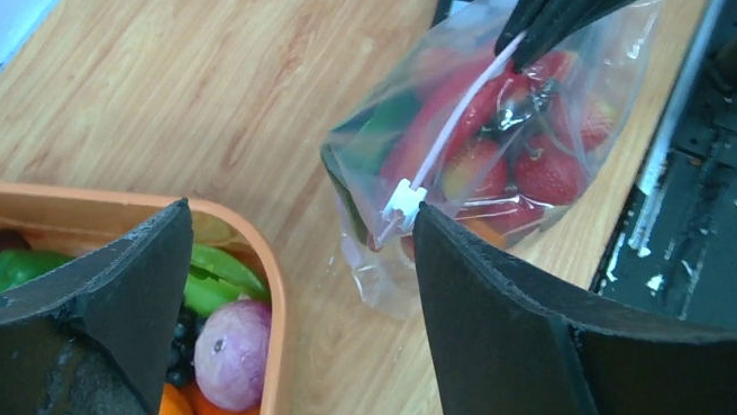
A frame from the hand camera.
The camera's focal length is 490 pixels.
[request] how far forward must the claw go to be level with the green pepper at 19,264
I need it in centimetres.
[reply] ~10.1 centimetres
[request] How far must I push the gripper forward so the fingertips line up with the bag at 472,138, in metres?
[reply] ~0.054 metres
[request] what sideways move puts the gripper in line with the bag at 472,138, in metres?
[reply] right by 0.071 metres
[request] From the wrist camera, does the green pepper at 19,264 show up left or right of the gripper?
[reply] left
